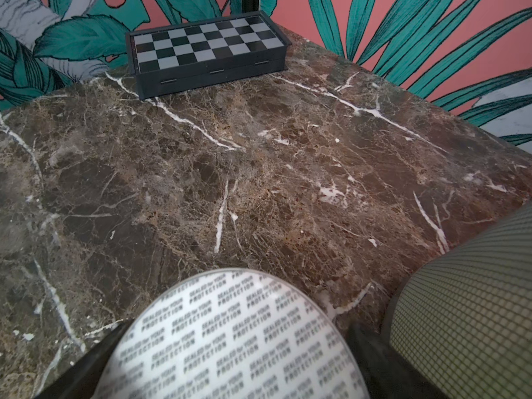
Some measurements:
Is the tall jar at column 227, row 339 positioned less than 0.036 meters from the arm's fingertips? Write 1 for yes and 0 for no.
1
